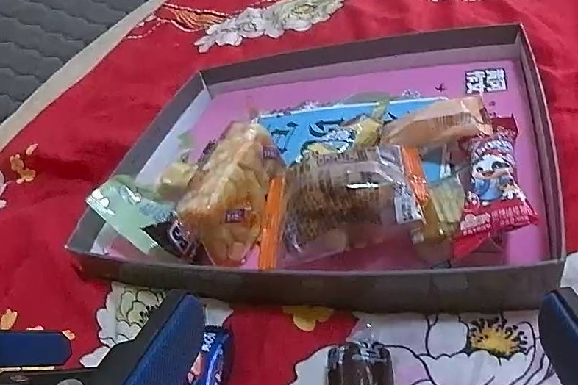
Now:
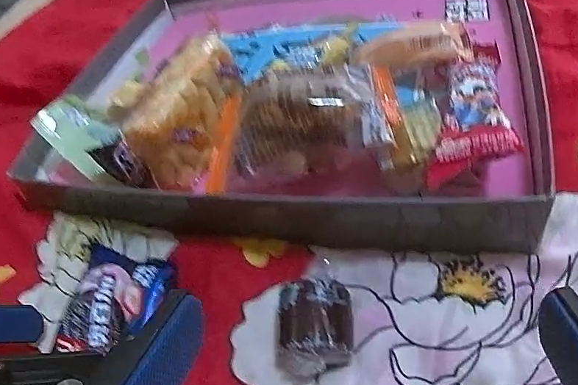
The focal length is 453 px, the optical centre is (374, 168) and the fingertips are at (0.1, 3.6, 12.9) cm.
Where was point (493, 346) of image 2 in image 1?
out of view
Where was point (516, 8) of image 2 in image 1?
[531, 78]
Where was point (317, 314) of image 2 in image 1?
[362, 371]
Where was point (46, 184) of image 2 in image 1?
[102, 257]
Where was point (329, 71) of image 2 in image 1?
[363, 155]
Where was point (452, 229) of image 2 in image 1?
[478, 293]
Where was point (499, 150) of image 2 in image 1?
[515, 222]
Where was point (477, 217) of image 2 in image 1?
[500, 281]
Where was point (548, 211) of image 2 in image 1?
[563, 270]
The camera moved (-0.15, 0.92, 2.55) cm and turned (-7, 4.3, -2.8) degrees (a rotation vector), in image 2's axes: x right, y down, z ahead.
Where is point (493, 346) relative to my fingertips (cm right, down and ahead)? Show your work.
Same point in image 1: out of view, so can't triangulate
Estimated depth ≈ 15.1 cm
Right of the camera ≈ 4.3 cm
Down from the camera ≈ 6.5 cm
From the fingertips = (right, down, depth) - fingertips = (4.3, 6.5, 15.1) - (0.1, 3.6, 12.9) = (4.2, 2.9, 2.2) cm
Is that point where the fingertips would close? no
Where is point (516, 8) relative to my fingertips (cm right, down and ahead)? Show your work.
Same point in image 1: (531, 78)
Lens distortion: too large to triangulate
Estimated depth ≈ 26.4 cm
Right of the camera ≈ 9.0 cm
Down from the camera ≈ -10.1 cm
From the fingertips = (right, down, depth) - fingertips = (9.0, -10.1, 26.4) - (0.1, 3.6, 12.9) = (8.9, -13.7, 13.5) cm
Is that point where the fingertips would close? no
